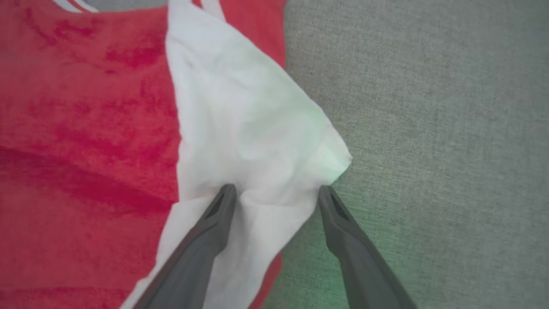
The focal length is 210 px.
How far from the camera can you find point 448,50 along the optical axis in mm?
119

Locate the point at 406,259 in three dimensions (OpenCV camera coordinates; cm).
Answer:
(6.3, 5.0, 10.0)

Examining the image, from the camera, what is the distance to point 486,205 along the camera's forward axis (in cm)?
10.4

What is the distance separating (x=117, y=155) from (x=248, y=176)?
0.221 feet

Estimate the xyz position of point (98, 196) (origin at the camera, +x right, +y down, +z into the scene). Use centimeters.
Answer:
(-8.8, 2.1, 10.4)

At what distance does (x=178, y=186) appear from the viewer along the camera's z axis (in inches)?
4.08

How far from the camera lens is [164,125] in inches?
4.26

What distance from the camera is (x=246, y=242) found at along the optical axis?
3.80 inches

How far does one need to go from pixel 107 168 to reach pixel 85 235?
3.4cm

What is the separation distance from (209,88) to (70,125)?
77mm

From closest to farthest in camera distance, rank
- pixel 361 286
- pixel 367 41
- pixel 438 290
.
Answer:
pixel 361 286
pixel 438 290
pixel 367 41

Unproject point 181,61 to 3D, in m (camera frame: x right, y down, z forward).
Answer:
(-0.047, -0.047, 0.107)

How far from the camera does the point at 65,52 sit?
11.5cm

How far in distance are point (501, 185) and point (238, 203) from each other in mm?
136

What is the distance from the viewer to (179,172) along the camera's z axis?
10.4 centimetres

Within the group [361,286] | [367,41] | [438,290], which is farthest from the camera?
[367,41]

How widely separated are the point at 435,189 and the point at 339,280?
0.214ft

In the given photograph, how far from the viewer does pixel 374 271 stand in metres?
0.063

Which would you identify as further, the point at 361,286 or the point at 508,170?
the point at 508,170

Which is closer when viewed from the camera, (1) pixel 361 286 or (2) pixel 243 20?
(1) pixel 361 286

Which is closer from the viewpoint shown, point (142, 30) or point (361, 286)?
point (361, 286)

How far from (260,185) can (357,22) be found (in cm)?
10.8

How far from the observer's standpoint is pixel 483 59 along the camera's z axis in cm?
11.9
